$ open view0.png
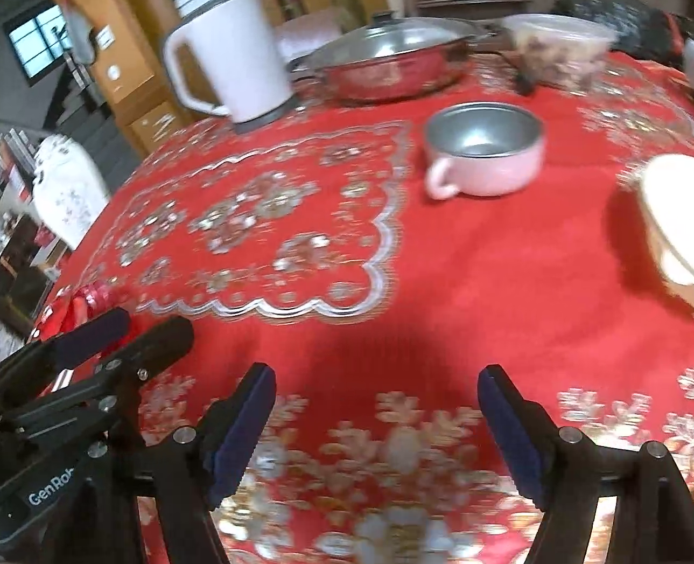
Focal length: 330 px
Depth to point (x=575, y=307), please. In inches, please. 6.6
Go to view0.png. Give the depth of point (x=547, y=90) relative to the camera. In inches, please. 12.9
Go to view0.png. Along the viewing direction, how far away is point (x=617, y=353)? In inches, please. 5.6
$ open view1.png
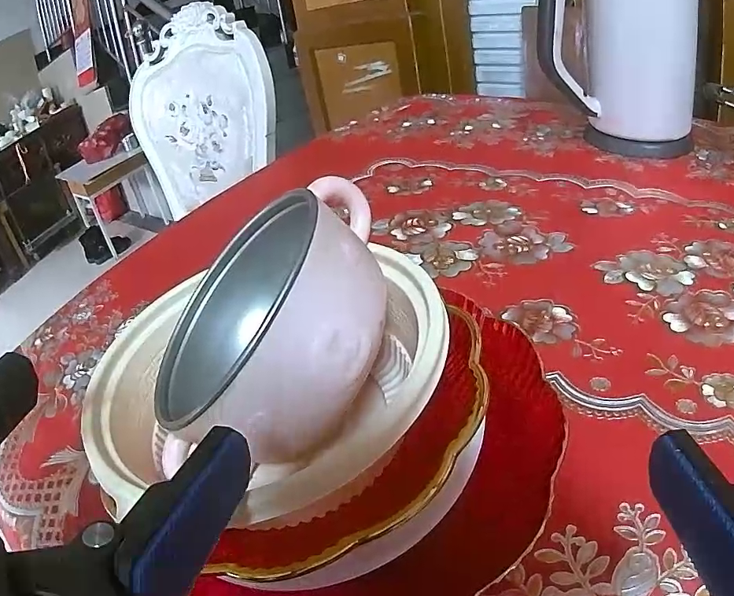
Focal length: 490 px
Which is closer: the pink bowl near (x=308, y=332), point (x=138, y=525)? point (x=138, y=525)
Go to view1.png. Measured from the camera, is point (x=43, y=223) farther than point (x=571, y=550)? yes
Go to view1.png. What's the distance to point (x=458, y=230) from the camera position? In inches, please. 15.7
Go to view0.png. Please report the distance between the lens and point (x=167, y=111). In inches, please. 41.3
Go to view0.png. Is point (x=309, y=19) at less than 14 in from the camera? no
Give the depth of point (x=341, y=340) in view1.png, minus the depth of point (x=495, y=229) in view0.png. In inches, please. -3.1
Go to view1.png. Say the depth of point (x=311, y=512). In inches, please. 5.1
